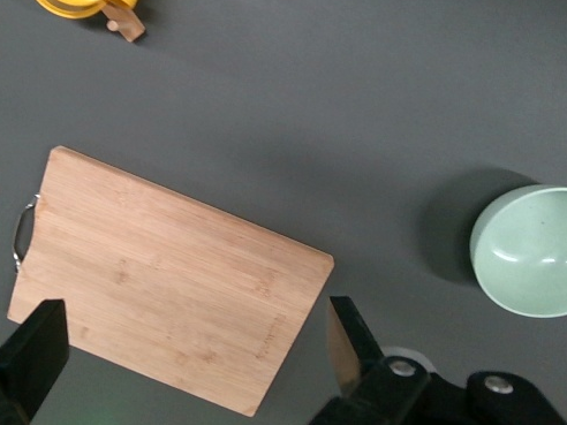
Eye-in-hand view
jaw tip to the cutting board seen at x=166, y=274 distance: 359 millimeters
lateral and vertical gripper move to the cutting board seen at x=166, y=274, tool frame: 60 millimeters to the left, 102 millimeters down
